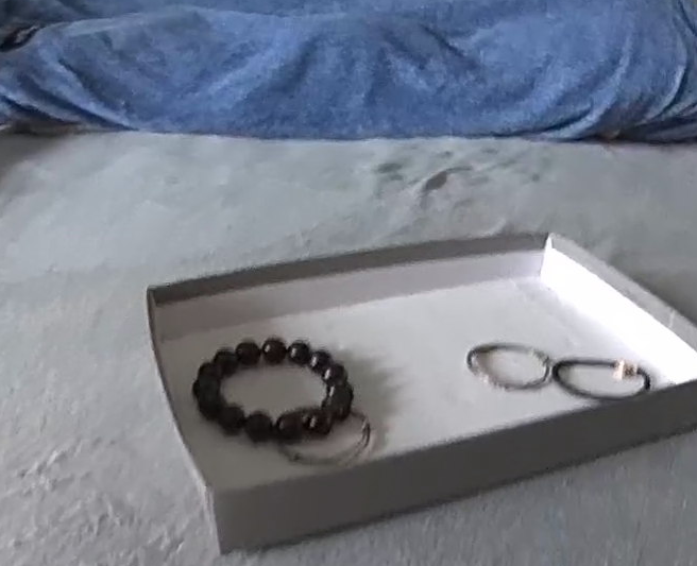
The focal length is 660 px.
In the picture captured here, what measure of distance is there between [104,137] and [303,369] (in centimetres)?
67.6

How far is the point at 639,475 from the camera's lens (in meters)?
0.288

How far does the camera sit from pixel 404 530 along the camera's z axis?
25.3cm

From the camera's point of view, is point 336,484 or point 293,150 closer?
point 336,484

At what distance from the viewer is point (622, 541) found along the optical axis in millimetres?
249

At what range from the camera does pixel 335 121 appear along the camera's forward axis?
954mm

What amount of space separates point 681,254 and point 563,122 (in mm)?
448

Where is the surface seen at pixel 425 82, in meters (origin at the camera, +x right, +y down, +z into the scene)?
(0.117, -0.307, 0.957)

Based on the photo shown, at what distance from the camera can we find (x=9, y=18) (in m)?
1.007

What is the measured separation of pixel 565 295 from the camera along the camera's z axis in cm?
45.3

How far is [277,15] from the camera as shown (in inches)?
38.55

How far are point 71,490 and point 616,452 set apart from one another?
0.265 metres

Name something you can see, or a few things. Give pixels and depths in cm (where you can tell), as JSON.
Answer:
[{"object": "thin ring bangle", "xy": [507, 366]}, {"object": "shallow grey tray", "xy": [473, 473], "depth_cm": 26.3}, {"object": "black bead bracelet", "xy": [273, 390]}, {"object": "rumpled blue blanket", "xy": [356, 37], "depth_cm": 95.1}, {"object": "black cord bracelet", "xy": [606, 377]}]

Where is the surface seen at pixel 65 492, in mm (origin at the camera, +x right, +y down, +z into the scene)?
(-128, 90, 265)

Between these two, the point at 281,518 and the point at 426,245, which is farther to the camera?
the point at 426,245

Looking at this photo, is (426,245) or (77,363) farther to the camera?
(426,245)

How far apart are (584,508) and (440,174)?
492mm

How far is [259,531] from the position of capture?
0.233 m
